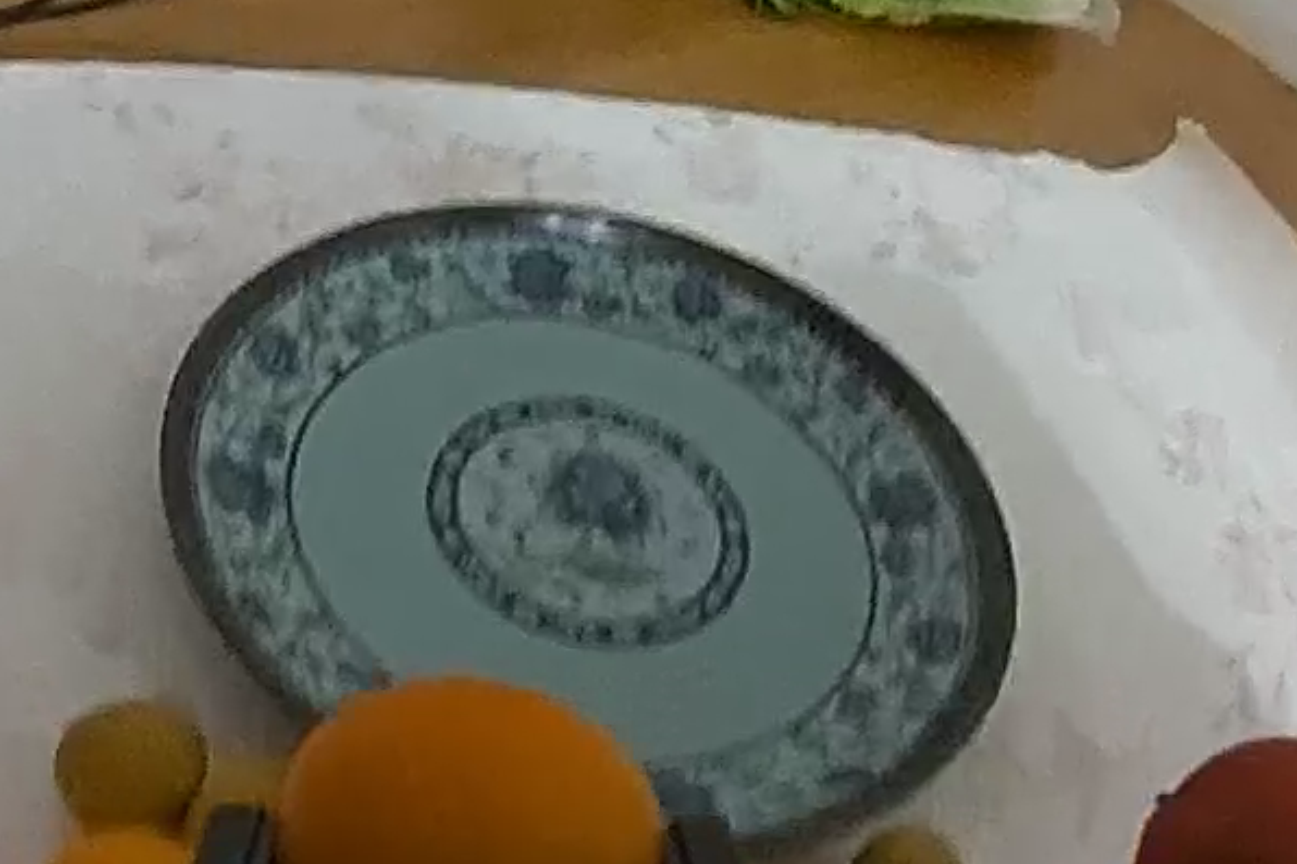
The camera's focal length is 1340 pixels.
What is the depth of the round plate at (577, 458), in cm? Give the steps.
Physical size ≈ 17.7 cm
Edges: (174, 383), (1012, 620)
Size in pixels = √((1012 - 174)² + (620 - 383)²) = 871 px
Depth = focal length × physical size / size in pixels = 1340 × 17.7 / 871 = 27.2 cm
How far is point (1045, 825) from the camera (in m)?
0.244
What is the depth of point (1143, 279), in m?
0.394
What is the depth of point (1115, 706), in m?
0.267
